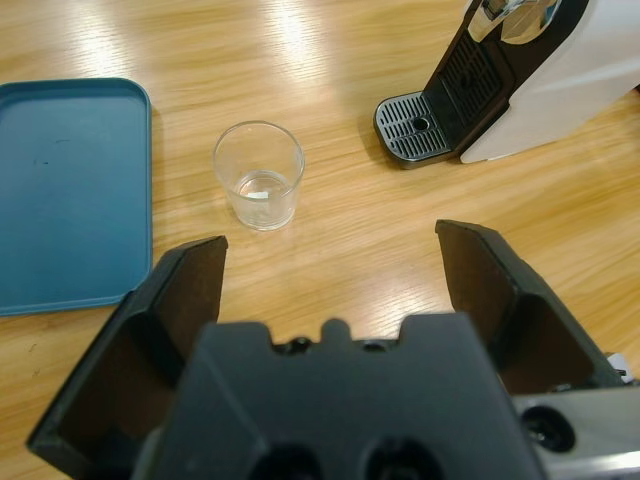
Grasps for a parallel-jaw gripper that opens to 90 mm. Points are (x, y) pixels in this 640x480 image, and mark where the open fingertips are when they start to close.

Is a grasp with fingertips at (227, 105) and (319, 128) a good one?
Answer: No

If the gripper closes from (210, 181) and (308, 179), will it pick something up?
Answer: Yes

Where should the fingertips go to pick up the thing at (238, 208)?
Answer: [[206, 170], [309, 168]]

